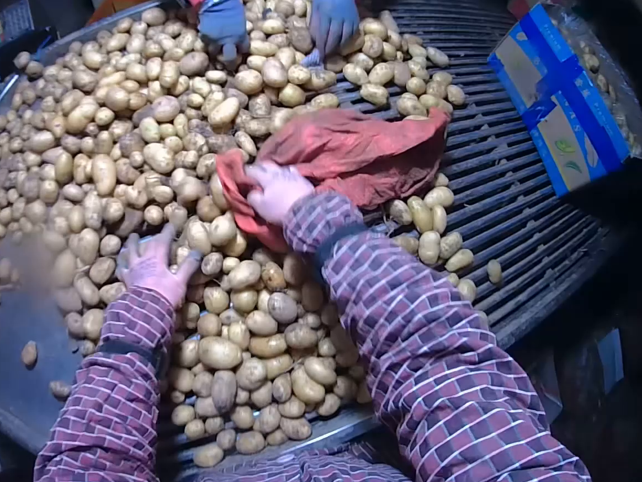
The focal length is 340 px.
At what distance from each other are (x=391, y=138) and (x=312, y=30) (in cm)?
28.2

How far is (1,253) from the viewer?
1.495ft

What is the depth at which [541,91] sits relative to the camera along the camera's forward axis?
66.3 centimetres

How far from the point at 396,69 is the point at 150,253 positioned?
24.03 inches

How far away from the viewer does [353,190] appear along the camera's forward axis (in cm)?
53.9

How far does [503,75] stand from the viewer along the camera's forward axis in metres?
0.776

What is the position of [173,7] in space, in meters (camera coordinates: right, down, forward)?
(-0.330, -0.581, 0.627)

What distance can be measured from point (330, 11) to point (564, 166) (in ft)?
2.124

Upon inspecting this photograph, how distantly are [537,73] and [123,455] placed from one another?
106.9 cm

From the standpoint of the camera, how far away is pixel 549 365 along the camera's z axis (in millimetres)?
924

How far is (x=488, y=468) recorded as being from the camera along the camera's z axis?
6.24 inches

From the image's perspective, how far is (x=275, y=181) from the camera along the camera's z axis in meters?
0.452

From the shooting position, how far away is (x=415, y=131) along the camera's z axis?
0.524 metres

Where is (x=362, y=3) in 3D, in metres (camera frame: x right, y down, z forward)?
(0.123, -0.573, 0.673)

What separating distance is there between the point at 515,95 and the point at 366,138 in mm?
580

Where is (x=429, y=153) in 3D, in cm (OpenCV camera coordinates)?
(20.3, -16.1, 58.9)

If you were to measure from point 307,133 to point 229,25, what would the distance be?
0.252 metres

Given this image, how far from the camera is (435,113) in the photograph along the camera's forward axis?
54.8 cm
